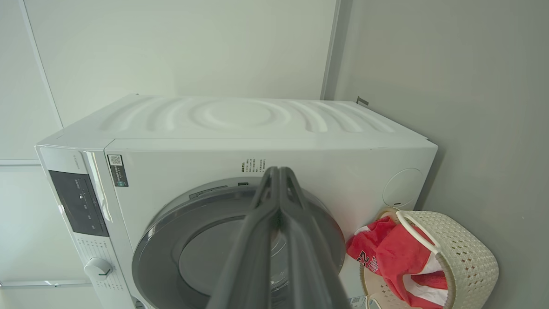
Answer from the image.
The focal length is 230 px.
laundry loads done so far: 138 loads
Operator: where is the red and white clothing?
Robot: it's in the basket next to the washing machine.
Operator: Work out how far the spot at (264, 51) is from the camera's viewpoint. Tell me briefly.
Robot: In camera coordinates, the spot at (264, 51) has a depth of 88 cm.
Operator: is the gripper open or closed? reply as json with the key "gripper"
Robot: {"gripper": "closed"}
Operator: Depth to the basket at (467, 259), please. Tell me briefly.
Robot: The basket at (467, 259) lies at roughly 37 cm from the camera.
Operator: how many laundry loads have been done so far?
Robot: 138 loads
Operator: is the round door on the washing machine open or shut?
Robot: it looks shut
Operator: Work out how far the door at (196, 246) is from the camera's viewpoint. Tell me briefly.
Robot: From the lens, the door at (196, 246) is about 44 cm away.
